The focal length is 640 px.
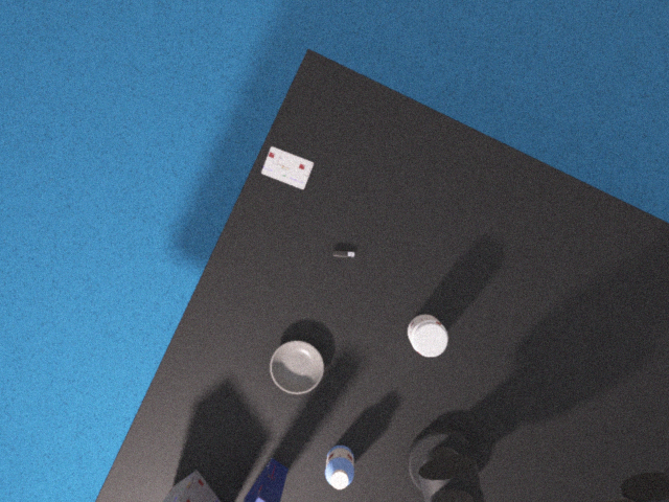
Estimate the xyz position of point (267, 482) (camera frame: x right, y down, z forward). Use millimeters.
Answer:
(-118, 407, 1119)

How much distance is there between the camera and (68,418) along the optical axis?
6.459 ft

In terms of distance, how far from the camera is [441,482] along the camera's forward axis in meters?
1.01

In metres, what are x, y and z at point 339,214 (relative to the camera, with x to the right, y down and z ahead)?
(0.009, -0.069, 1.205)

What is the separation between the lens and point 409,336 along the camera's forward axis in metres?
1.18

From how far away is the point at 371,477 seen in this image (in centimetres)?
122.6

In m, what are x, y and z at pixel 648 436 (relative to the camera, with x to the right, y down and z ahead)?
(0.603, 0.356, 1.210)

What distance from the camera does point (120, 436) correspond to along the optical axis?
6.454 feet

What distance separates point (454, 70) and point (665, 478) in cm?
127.2

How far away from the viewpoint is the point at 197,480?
1205 millimetres

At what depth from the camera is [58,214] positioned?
194.1 centimetres

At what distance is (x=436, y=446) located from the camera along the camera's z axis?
1185 mm

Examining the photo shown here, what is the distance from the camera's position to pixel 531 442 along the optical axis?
1216 mm

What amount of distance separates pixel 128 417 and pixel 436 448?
1.15 m

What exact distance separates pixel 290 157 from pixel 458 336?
46.7cm

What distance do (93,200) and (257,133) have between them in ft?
1.76

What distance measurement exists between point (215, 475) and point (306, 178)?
0.60m
